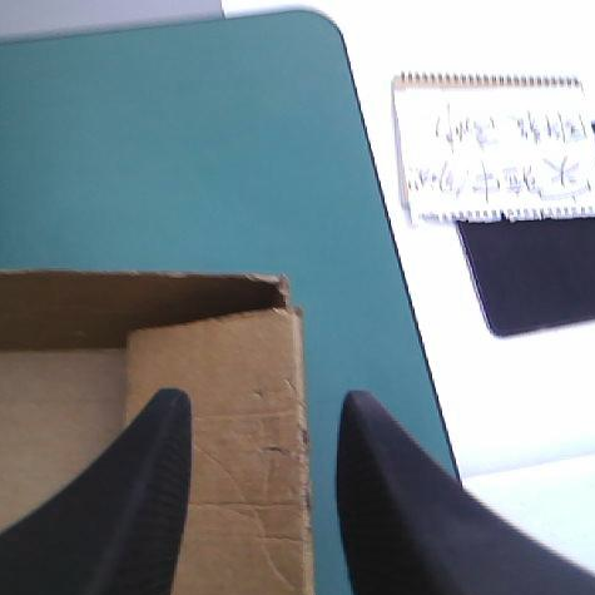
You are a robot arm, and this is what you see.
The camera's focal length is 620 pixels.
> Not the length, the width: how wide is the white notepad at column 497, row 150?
About 151 millimetres
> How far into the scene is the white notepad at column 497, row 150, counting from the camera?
About 467 millimetres
